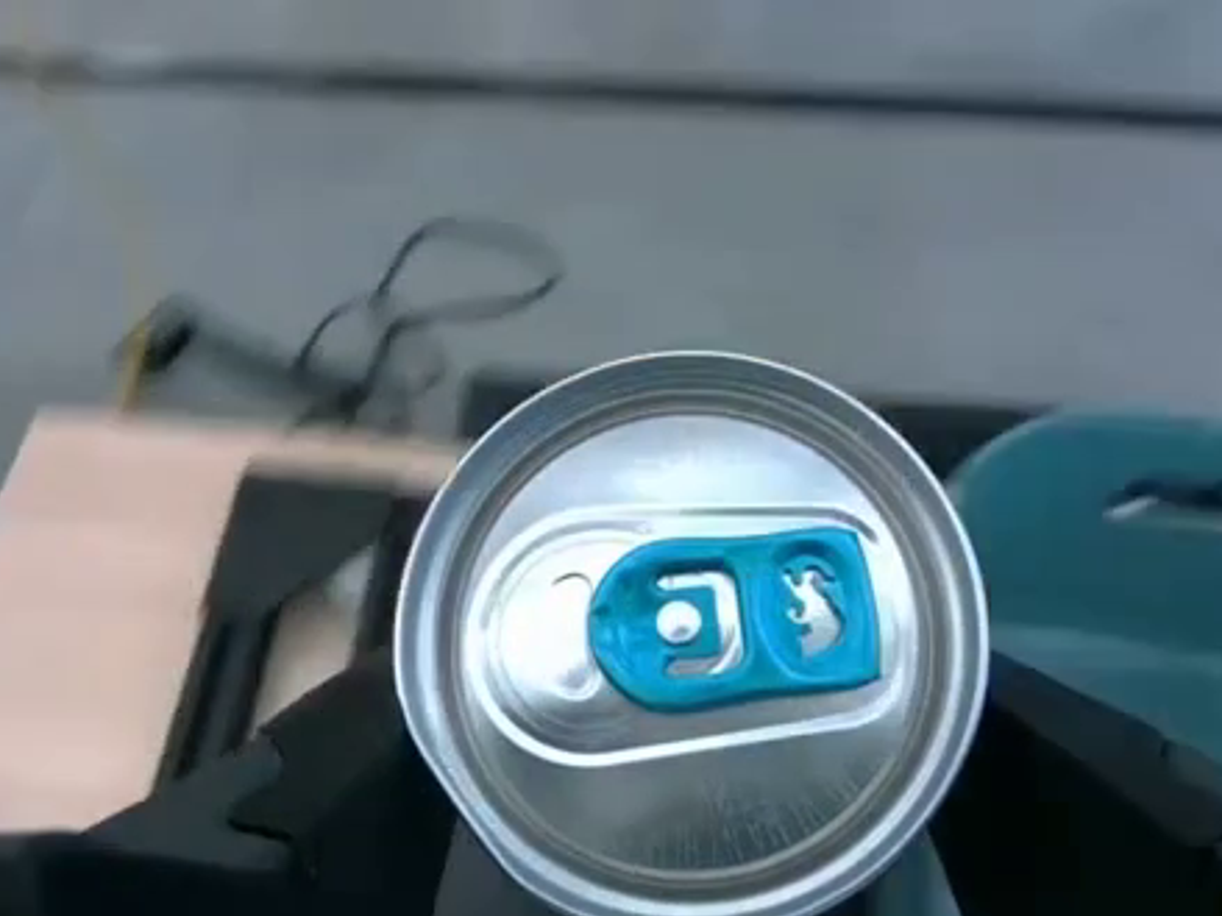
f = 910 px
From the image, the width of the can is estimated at 5.2 cm.
